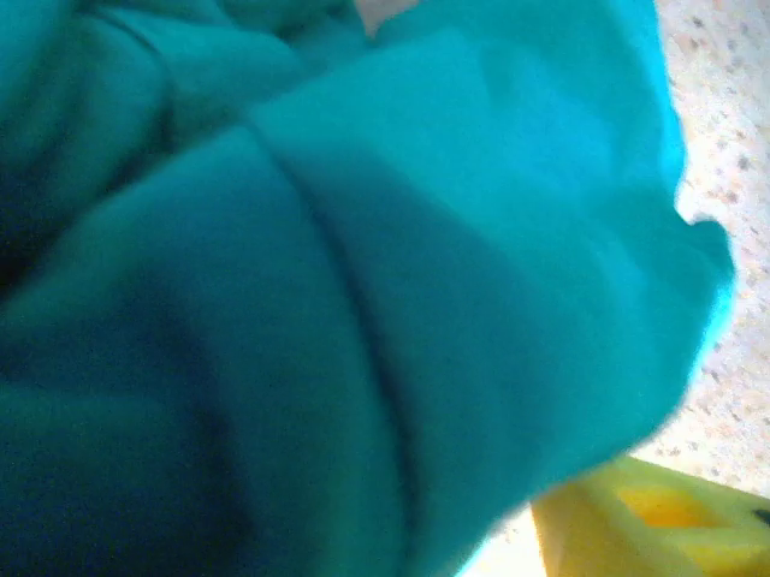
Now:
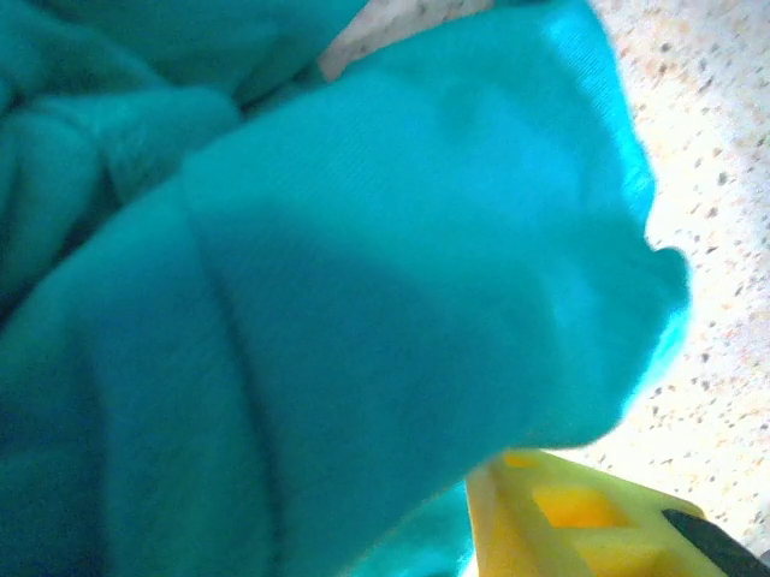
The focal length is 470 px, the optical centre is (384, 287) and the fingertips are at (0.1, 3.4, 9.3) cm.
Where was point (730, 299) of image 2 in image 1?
[746, 289]
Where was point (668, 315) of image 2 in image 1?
[716, 289]
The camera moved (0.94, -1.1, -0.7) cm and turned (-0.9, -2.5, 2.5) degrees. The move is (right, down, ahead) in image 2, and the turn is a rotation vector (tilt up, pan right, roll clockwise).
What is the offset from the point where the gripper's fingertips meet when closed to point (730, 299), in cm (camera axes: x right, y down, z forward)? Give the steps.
In image 1: (746, 289)
Lens distortion: small
Corrected for the turn = (746, 289) rotated by (0.9, 2.5, -2.5) degrees = (780, 265)
Disparity in x = 780 - 730 = 50 px
Pixels from centre = 780 - 384 = 396 px
Depth = (focal length * move right - pixels from centre * move ahead) / disparity = (470 * 0.94 - 396 * (-0.7)) / 50 = (441.8 - (-277.2)) / 50 = 719 / 50 = 14.4 cm
Right of the camera ~ 10.8 cm
Down from the camera ~ 0.4 cm
From the fingertips = (right, down, depth) - fingertips = (10.8, 0.4, 14.4) - (0.1, 3.4, 9.3) = (10.7, -3.0, 5.1) cm
Would closing now pinch that exact spot? no
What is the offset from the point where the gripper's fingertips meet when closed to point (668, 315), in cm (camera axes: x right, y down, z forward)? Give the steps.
In image 1: (716, 289)
Lens distortion: small
Corrected for the turn = (716, 289) rotated by (0.9, 2.5, -2.5) degrees = (747, 266)
Disparity in x = 747 - 668 = 79 px
Pixels from centre = 747 - 384 = 363 px
Depth = (focal length * move right - pixels from centre * move ahead) / disparity = (470 * 0.94 - 363 * (-0.7)) / 79 = (441.8 - (-254.1)) / 79 = 695.9 / 79 = 8.8 cm
Right of the camera = (x - centre x) * depth / focal length = (668 - 384) * 8.8 / 470 = 5.3 cm
Down from the camera = (y - centre y) * depth / focal length = (315 - 287) * 8.8 / 470 = 0.5 cm
From the fingertips = (right, down, depth) - fingertips = (5.3, 0.5, 8.8) - (0.1, 3.4, 9.3) = (5.2, -2.9, -0.5) cm
Would closing now pinch that exact spot? no
